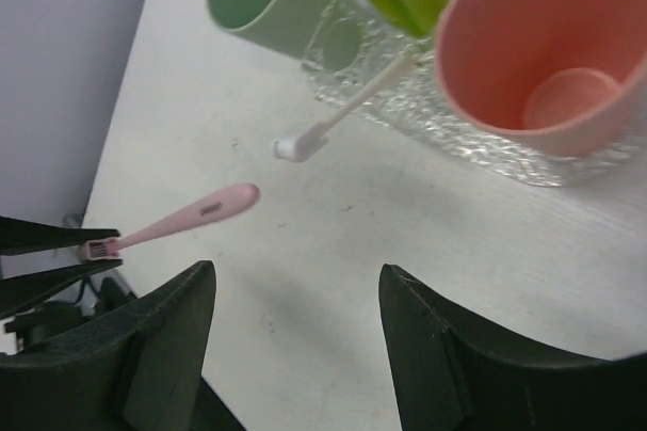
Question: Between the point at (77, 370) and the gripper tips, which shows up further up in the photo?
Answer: The gripper tips.

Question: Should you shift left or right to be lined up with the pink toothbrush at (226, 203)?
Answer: Left.

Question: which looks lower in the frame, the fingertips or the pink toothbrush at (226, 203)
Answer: The fingertips.

